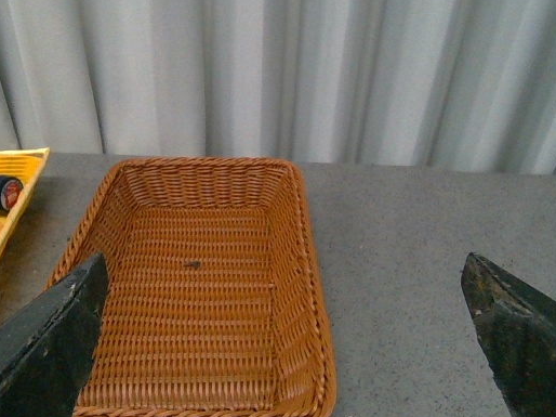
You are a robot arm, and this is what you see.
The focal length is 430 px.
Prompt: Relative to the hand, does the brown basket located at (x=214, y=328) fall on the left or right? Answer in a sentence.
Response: To bring the tool in line with the brown basket located at (x=214, y=328), nudge it left.

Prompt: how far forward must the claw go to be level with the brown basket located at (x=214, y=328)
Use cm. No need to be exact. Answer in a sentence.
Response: Counting only the direction the gripper points, the brown basket located at (x=214, y=328) is ahead of the jaw tips by 20 centimeters.

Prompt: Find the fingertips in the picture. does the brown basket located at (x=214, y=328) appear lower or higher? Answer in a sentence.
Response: The brown basket located at (x=214, y=328) is lower in the picture.

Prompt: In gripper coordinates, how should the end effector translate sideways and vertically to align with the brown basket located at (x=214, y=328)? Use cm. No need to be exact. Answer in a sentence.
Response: The alignment correction needed for the brown basket located at (x=214, y=328) in the gripper's own frame is 3 centimeters left and 26 centimeters down.

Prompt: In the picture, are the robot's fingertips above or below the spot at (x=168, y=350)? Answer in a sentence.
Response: The robot's fingertips appear above the spot at (x=168, y=350) in the picture.

